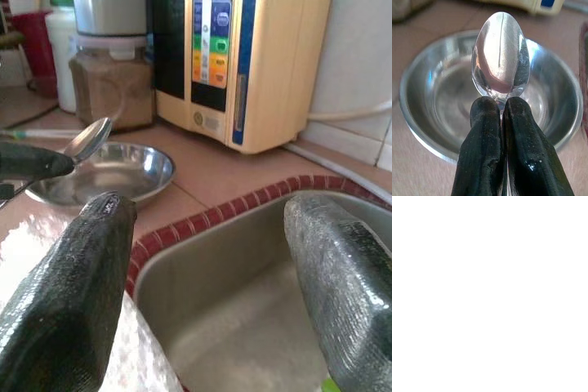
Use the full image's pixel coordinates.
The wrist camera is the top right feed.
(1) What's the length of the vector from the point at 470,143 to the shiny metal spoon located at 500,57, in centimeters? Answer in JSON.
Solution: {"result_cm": 7.7}
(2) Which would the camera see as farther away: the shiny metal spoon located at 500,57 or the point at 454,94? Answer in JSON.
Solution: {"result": "point at 454,94"}
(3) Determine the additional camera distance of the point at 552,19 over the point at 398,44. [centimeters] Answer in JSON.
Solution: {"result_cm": 8.3}
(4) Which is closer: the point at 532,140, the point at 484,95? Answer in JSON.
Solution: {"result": "point at 532,140"}
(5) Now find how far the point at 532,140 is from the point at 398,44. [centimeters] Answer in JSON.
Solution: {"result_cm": 23.2}
